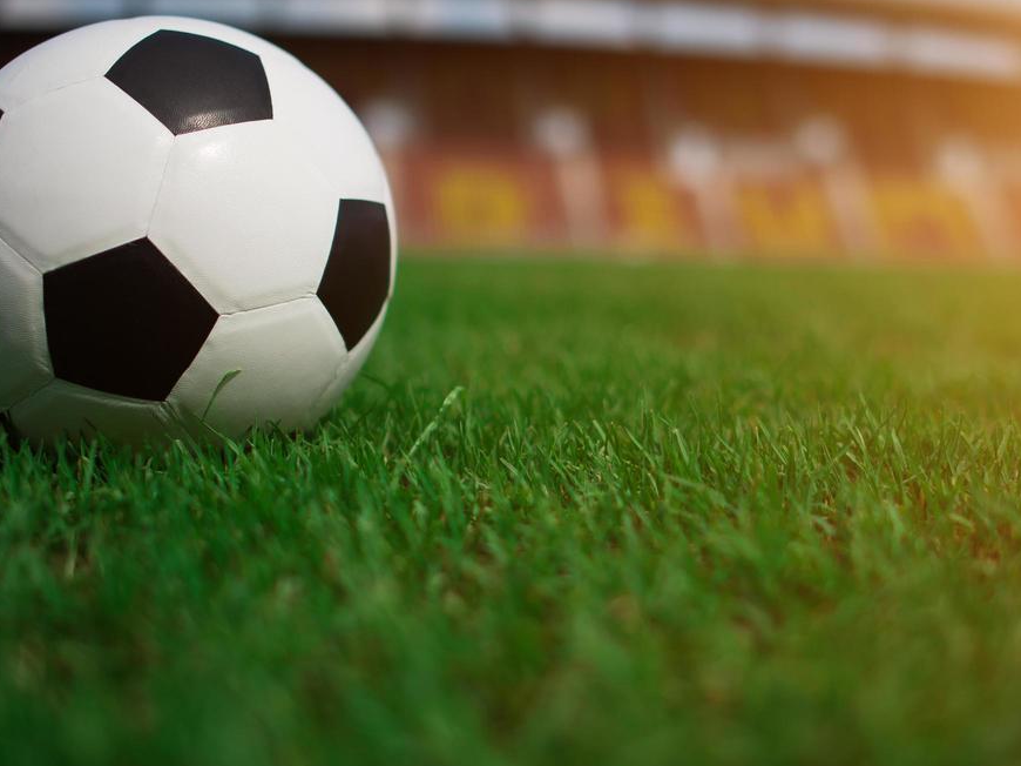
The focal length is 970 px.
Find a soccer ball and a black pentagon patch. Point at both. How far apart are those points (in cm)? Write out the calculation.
Soccer ball: pixel (153, 236), depth ≈ 42.5 cm
Black pentagon patch: pixel (123, 322), depth ≈ 42.4 cm
Gap across the image ≈ 4.0 cm
Depth gap = 42.5 − 42.4 = 0.1 cm
Straight-line distance = √(gap across the image² + depth gap²) = √(4.0² + 0.1²) = 4.0 cm
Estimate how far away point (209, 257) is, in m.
0.43
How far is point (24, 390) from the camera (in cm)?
43.5
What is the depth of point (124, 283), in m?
0.42
